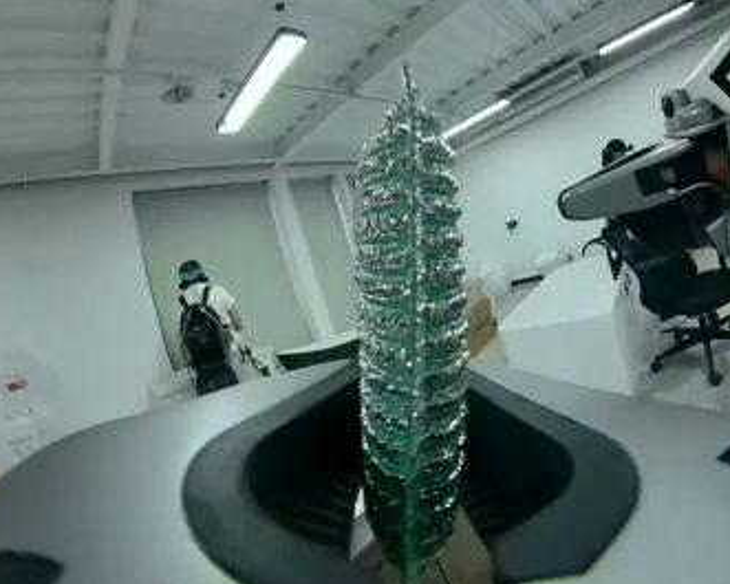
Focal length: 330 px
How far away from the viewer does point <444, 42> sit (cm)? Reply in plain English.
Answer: The camera sees point <444, 42> at a depth of 237.1 cm.
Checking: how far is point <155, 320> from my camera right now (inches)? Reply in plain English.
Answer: Point <155, 320> is at a depth of 113.7 in.
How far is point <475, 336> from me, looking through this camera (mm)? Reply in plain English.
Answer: From the lens, point <475, 336> is about 3378 mm away.
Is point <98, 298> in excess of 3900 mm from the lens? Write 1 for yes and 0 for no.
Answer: 0
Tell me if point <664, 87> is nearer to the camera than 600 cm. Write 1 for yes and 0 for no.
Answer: 1
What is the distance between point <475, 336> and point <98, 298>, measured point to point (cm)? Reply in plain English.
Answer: The direct distance between point <475, 336> and point <98, 298> works out to 348.2 cm.
